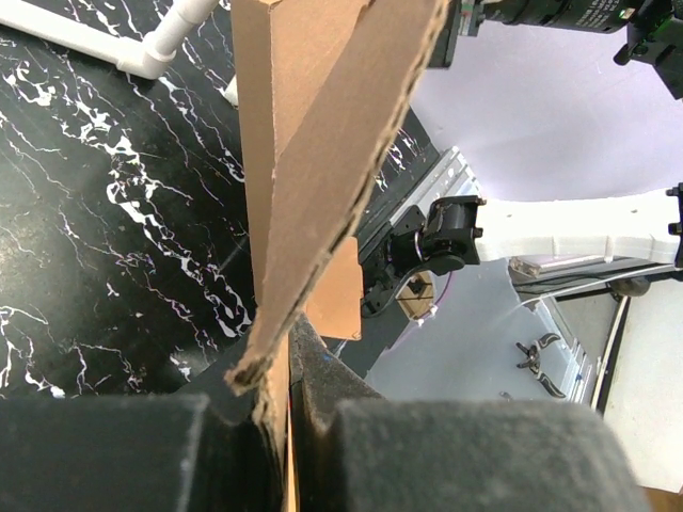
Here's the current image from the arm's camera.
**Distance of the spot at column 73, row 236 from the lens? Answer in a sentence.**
From where the picture was taken, the spot at column 73, row 236 is about 0.404 m away.

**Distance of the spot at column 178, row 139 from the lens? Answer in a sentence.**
From where the picture was taken, the spot at column 178, row 139 is about 0.501 m away.

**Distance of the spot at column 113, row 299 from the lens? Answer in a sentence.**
From where the picture was taken, the spot at column 113, row 299 is about 0.418 m away.

